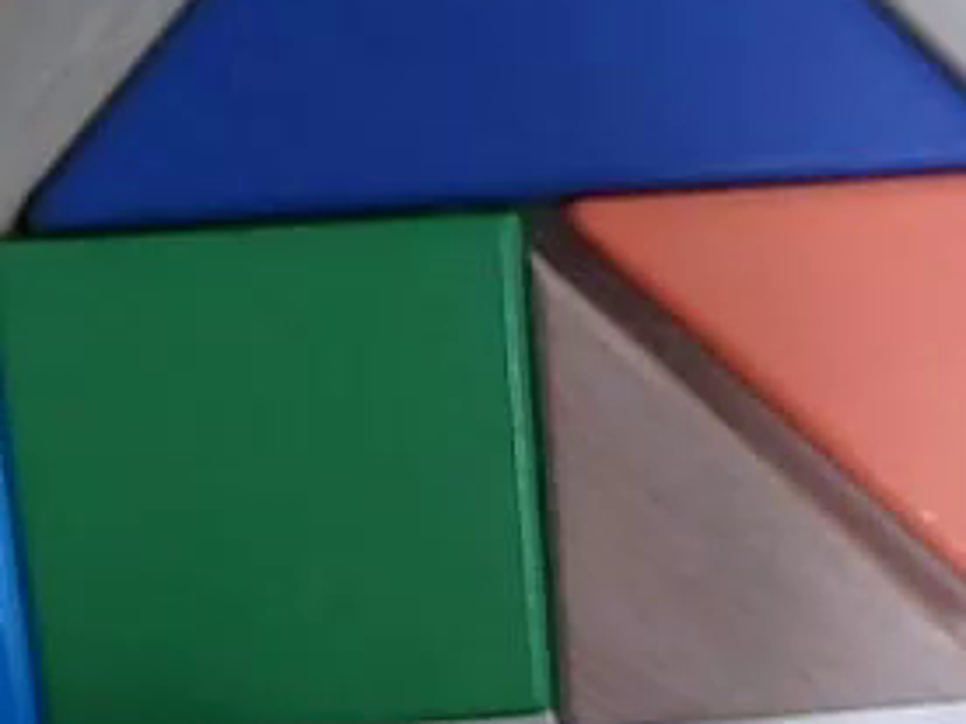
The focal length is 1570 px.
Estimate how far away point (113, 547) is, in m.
0.11
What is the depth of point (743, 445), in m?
0.11
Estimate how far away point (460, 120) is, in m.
0.11
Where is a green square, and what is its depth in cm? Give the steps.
Position in the image: (264, 424)
Edge pixels: (17, 498), (537, 462)
Apparent span = sqrt((537 - 17)^2 + (498 - 462)^2) = 521 px
True span ≈ 3.6 cm
Distance from the camera = focal length * true span / apparent span = 1570 * 3.6 / 521 = 10.8 cm
